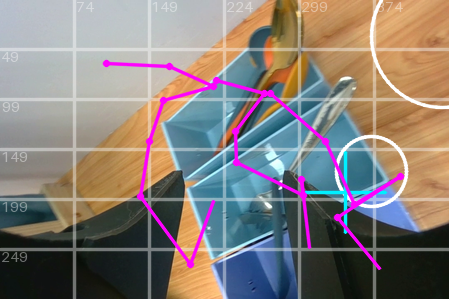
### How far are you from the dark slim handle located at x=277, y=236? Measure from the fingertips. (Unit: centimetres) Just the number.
10.4

